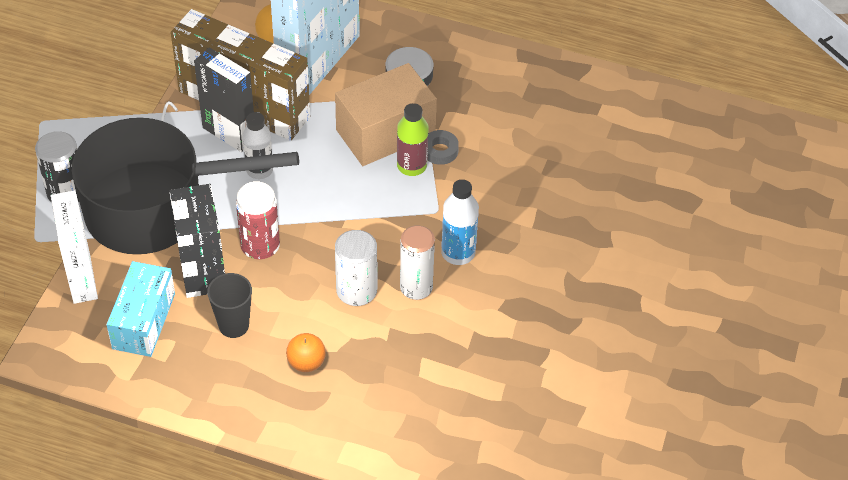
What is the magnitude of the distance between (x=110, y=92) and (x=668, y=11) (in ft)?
4.501

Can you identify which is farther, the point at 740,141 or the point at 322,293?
the point at 740,141

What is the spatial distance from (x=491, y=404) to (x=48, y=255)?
55.59 inches

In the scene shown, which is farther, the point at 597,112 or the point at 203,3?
the point at 203,3

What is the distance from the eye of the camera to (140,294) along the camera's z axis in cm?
259.2

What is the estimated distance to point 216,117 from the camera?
2837mm

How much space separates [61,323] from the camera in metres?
2.640

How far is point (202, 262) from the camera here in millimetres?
2611

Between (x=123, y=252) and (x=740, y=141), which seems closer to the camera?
(x=123, y=252)

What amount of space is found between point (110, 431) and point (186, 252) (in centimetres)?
88.8

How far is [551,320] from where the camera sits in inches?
104.85

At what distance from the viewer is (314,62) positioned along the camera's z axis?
9.541 feet

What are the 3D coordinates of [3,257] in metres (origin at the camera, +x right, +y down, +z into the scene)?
(-0.911, 0.038, 3.608)

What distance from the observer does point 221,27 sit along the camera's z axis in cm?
283.4

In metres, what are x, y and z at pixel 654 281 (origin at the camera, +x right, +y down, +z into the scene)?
(0.376, 0.068, 2.715)

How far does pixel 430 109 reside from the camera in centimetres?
283.2

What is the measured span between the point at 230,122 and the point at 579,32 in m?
1.463

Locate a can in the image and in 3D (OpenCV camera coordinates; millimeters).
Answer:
(56,162), at (-593, -125, 2688)
